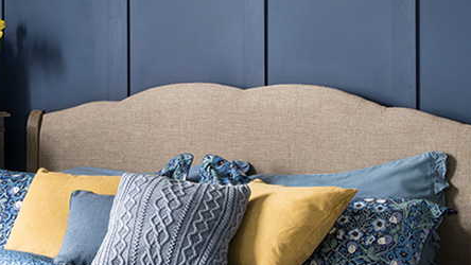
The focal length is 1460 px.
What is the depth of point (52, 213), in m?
4.738
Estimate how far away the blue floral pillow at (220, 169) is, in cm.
473.0
